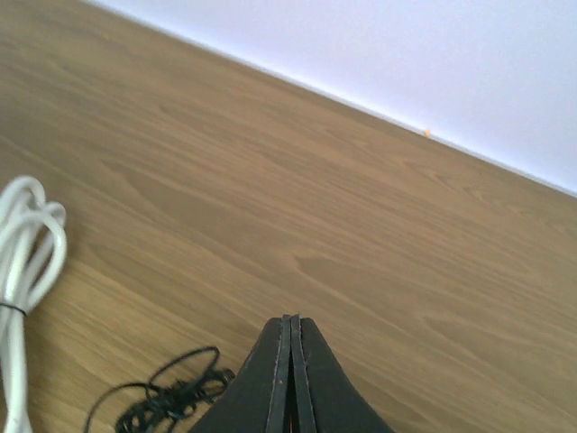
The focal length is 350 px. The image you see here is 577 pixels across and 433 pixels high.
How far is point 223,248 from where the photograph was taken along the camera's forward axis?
28.0cm

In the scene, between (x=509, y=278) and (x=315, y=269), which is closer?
(x=315, y=269)

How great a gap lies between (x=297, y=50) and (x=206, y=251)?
0.292 metres

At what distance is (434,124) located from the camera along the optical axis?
0.437m

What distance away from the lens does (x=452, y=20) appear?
34.8 centimetres

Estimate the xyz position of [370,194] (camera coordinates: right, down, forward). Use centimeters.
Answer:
(7.9, -2.3, 34.3)

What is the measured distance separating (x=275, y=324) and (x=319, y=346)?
0.053 feet

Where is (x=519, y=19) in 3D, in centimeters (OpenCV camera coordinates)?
(21.6, -18.6, 32.8)

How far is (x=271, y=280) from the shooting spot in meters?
0.270

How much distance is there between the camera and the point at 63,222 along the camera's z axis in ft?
0.867

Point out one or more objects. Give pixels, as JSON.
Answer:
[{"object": "white cable", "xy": [25, 236]}]

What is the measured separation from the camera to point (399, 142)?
398mm

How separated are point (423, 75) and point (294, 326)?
395 mm

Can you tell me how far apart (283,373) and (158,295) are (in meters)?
0.208

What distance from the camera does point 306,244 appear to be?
0.971 feet

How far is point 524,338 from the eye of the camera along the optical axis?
0.907ft

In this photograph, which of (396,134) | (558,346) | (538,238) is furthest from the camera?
(396,134)

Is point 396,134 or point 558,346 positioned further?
point 396,134
